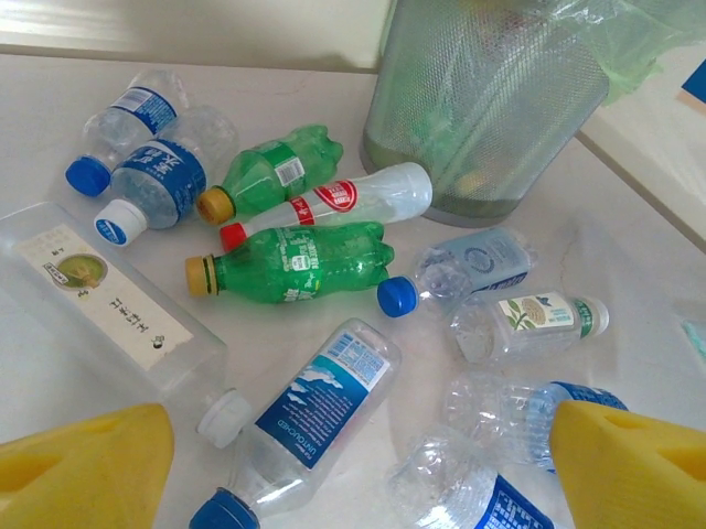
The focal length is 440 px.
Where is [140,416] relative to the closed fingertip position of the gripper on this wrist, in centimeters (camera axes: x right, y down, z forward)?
(-4.3, -0.5, -0.9)

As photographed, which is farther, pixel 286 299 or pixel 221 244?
pixel 221 244

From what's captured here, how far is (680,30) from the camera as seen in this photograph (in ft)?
1.041

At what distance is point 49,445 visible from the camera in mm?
72

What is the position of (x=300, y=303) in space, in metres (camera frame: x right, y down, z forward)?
(-0.044, 0.033, 0.364)

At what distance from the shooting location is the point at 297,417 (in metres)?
0.245

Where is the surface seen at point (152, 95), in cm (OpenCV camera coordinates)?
(-18.9, -15.9, 40.5)

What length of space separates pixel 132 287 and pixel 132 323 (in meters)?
0.027

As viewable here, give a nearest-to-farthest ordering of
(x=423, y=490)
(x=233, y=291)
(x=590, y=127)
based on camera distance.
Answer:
(x=423, y=490)
(x=233, y=291)
(x=590, y=127)

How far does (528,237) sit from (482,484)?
0.341m

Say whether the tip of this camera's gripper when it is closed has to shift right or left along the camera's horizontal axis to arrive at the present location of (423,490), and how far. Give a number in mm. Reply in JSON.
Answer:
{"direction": "right", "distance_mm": 37}

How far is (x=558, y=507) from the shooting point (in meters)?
0.306

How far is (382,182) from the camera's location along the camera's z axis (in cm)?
40.9

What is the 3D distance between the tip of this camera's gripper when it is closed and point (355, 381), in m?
0.183

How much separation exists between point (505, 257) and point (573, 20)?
0.188m

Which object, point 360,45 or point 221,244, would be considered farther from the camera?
point 360,45

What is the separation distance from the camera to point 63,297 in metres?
0.253

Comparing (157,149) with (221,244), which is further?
(221,244)

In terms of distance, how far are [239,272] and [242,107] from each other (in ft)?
0.971

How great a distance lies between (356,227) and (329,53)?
428 millimetres

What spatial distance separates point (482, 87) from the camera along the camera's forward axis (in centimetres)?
36.8

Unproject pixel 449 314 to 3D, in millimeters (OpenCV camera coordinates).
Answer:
(82, 43, 371)

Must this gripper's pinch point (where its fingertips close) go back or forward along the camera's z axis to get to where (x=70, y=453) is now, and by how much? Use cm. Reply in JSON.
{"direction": "back", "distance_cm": 2.4}

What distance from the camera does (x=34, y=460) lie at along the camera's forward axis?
72 mm

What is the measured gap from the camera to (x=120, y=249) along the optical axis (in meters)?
0.352

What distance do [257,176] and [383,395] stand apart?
0.696ft

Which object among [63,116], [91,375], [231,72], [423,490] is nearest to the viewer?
[423,490]
